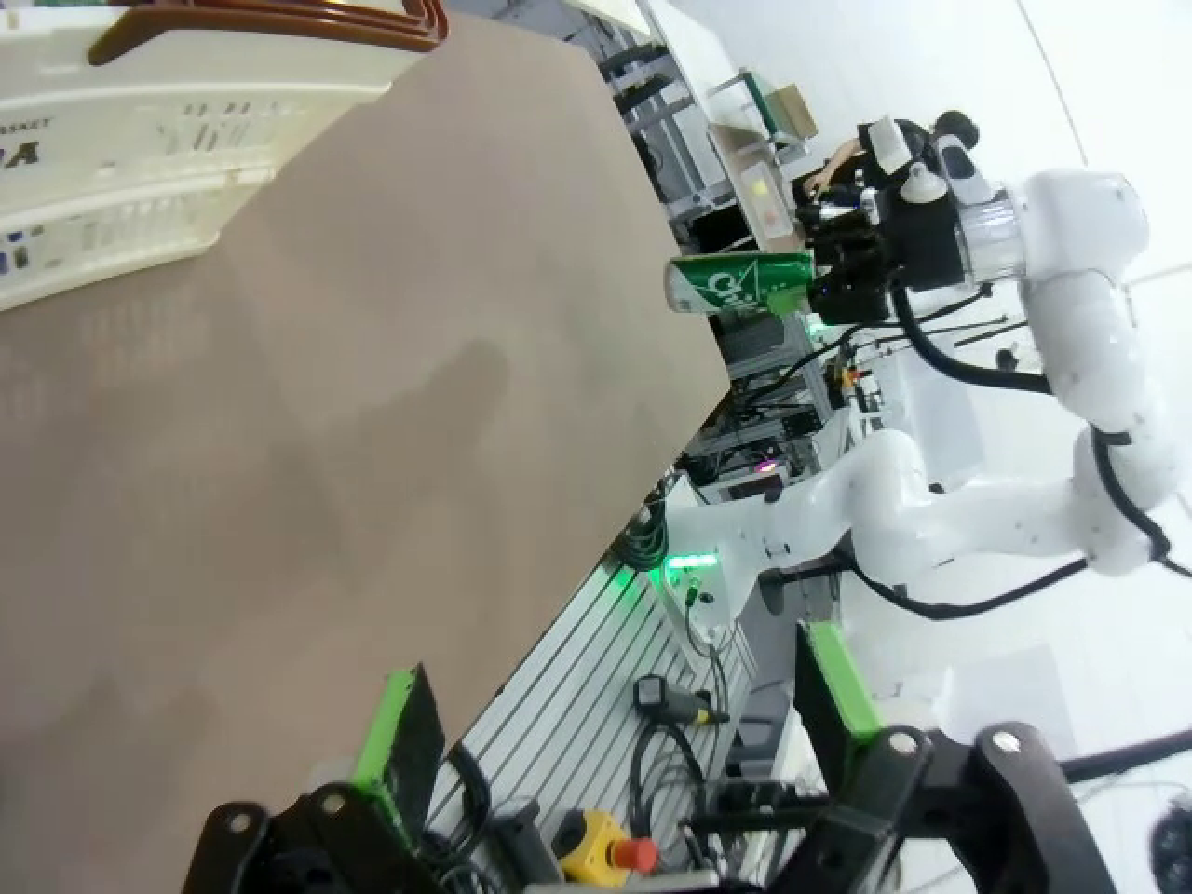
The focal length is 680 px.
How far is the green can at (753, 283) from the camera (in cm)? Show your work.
Physical size ≈ 12.5 cm
Opposite edges: (665, 283), (807, 283)
Size in the image = 807 − 665 = 142 px
Distance from the camera = focal length × physical size / size in the image = 680 × 12.5 / 142 = 59.9 cm
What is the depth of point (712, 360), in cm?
100.6
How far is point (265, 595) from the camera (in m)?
0.331
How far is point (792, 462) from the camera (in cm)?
272.3
